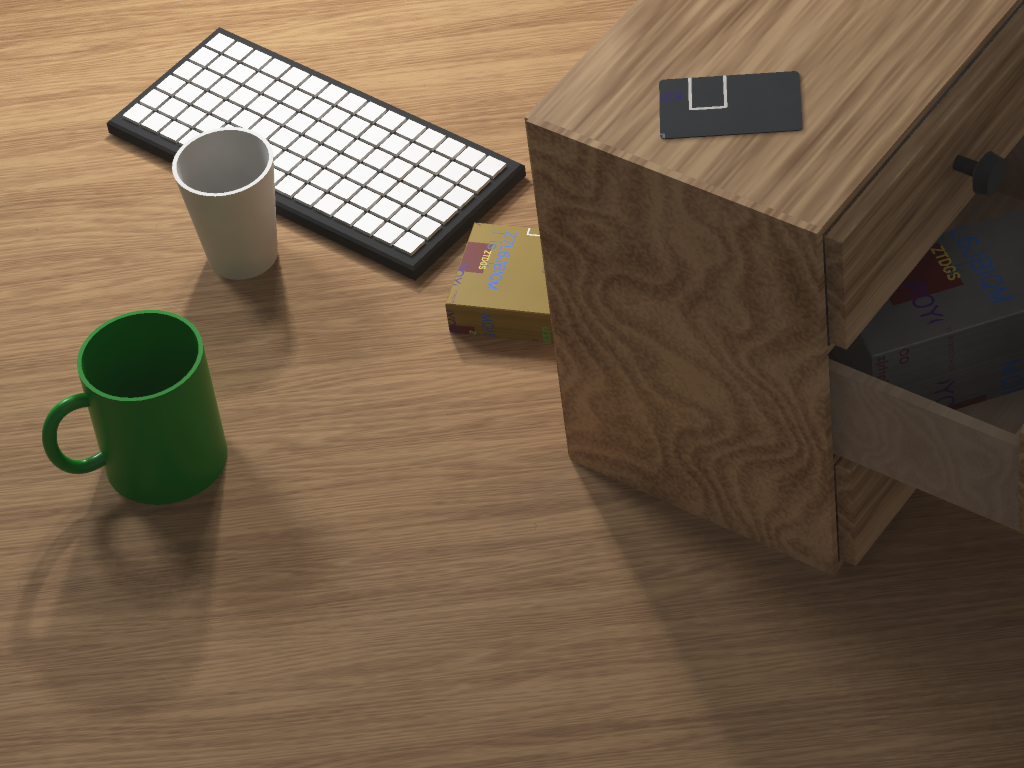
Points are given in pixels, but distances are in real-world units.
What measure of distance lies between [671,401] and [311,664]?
28.8 centimetres

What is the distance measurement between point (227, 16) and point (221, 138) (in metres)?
0.26

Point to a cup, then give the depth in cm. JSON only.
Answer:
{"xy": [230, 199], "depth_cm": 238.2}

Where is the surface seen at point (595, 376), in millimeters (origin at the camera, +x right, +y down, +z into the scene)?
(54, -5, 2214)

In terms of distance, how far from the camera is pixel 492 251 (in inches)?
94.63

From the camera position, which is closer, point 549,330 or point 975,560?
point 975,560

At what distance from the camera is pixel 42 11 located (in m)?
2.69

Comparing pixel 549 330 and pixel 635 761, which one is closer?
pixel 635 761

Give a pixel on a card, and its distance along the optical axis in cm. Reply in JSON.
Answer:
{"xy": [730, 105], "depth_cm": 206.8}

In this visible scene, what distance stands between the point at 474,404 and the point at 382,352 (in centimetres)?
8.7

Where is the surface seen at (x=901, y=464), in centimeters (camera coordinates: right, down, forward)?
(24.0, 5.0, 209.9)

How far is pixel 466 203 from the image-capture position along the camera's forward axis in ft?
8.08

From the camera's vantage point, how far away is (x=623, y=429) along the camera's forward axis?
87.99 inches

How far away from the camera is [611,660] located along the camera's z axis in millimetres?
2172

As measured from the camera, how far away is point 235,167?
244.6cm

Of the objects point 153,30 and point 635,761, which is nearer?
point 635,761

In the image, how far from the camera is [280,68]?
258.4 centimetres

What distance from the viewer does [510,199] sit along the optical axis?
248.2 cm

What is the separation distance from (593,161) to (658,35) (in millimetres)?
109
